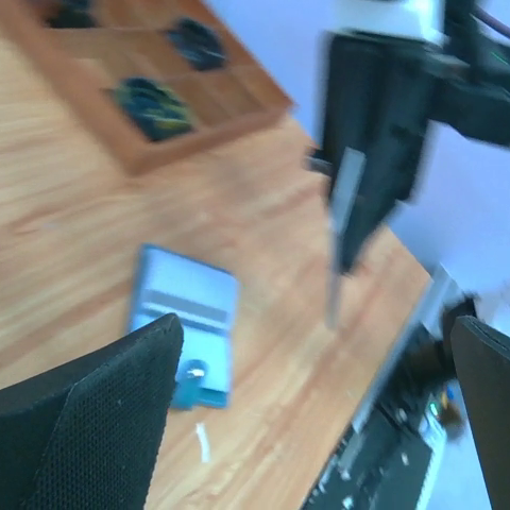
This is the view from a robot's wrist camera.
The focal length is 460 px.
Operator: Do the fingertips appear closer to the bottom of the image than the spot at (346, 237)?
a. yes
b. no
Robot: a.
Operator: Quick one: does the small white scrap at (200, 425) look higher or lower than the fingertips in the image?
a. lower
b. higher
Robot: a.
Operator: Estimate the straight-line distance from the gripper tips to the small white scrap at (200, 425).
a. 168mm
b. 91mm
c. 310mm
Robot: c.
